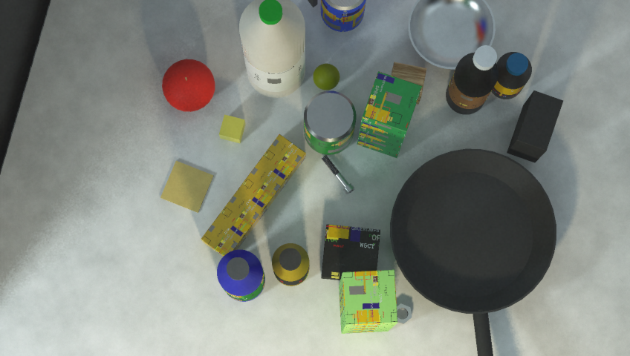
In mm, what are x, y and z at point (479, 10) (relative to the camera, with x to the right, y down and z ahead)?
(247, -251, 2035)

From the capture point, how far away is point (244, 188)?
77.46 inches

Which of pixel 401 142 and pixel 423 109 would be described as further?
pixel 423 109

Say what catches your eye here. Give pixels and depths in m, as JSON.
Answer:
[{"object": "bottle", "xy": [241, 275], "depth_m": 1.804}, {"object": "box", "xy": [388, 114], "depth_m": 1.821}]

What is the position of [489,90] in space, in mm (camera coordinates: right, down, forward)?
(242, -122, 1888)

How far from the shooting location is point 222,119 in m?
2.021

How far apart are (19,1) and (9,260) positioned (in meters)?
0.377

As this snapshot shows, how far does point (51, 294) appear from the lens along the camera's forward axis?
1.977 meters

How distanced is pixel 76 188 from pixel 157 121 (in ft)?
0.513

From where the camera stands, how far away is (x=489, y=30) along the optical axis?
2024mm

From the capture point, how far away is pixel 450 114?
2024 millimetres

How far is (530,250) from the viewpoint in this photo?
78.24 inches

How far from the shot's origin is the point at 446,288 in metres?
1.978

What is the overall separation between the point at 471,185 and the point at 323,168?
22.0 centimetres

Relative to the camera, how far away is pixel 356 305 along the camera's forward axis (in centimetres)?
175.9

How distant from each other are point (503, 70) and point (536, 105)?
68mm
